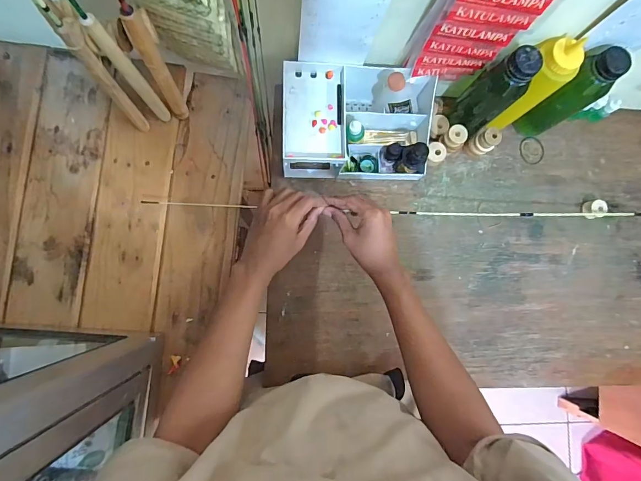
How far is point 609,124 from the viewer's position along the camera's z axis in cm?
68.3

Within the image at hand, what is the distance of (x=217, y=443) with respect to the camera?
0.320 m

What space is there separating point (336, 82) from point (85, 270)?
43.2 cm

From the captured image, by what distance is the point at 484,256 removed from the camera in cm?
63.5

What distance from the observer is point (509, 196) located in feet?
2.151

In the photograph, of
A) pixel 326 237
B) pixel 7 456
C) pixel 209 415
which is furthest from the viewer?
pixel 326 237

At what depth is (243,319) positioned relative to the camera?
45.3 cm

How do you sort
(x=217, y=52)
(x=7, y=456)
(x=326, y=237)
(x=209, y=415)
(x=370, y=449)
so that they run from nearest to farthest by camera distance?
(x=7, y=456)
(x=370, y=449)
(x=209, y=415)
(x=217, y=52)
(x=326, y=237)

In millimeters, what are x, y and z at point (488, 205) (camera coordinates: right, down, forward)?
(293, -60, 651)

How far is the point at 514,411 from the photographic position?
1.491 m

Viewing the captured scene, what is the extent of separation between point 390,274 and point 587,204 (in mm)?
431

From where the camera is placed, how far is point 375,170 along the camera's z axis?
0.628 meters

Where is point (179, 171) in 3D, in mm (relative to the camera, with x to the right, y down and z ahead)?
(-194, -96, 527)

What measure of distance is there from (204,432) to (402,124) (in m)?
0.525

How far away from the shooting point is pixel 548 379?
628 mm

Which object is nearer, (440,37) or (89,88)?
(440,37)

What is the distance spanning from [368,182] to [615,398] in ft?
3.733

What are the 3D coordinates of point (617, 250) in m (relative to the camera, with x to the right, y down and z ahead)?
(0.533, 0.019, 0.664)

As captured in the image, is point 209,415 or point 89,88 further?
point 89,88

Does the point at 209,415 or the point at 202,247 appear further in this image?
the point at 202,247

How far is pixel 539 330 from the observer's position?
63.6cm

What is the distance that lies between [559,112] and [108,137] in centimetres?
66.0

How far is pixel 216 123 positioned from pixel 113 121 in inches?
5.38
